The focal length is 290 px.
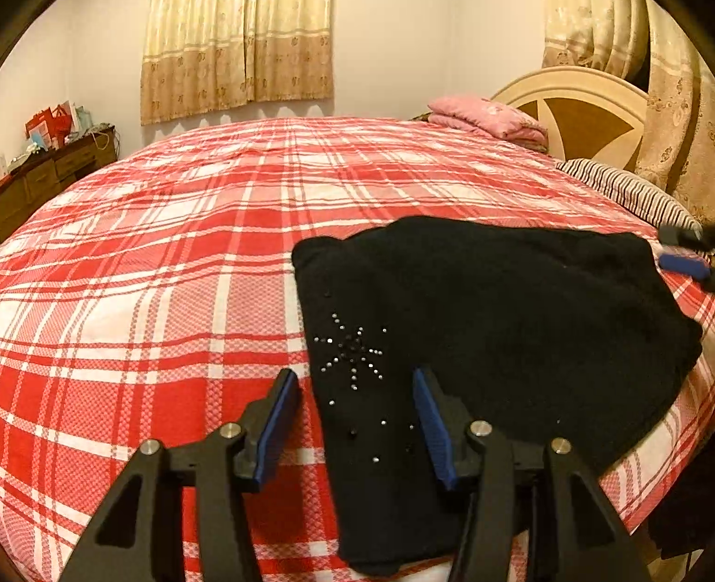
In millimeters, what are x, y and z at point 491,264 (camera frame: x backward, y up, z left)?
(-145, 15, -74)

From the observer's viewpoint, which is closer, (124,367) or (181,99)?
(124,367)

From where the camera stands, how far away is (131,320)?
13.0cm

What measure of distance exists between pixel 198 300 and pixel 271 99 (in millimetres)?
2174

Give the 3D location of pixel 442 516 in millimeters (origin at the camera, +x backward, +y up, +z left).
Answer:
(-71, -75, -29)

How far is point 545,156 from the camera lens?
0.942 metres

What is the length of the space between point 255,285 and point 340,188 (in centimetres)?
18.6

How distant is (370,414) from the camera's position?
10.2 cm

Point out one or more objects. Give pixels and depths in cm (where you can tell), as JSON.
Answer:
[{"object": "wooden dresser", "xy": [51, 170]}, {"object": "red plaid bed", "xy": [153, 274], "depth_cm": 16.3}, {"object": "pink folded blanket", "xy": [487, 117], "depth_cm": 100.8}, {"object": "black pants", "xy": [501, 320], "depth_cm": 12.4}, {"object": "headboard", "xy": [580, 120]}, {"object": "striped pillow", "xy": [627, 194]}]

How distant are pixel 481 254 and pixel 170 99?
7.954ft

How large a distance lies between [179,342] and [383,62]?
7.888 ft

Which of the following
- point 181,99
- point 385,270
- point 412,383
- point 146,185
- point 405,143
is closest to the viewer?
point 412,383

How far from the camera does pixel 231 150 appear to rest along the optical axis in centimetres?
49.0

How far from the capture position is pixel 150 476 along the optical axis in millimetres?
47

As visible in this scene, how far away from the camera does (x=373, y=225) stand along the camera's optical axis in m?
0.230

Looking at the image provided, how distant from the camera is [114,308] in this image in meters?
0.134

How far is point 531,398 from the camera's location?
100 mm

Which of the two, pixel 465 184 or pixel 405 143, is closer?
pixel 465 184
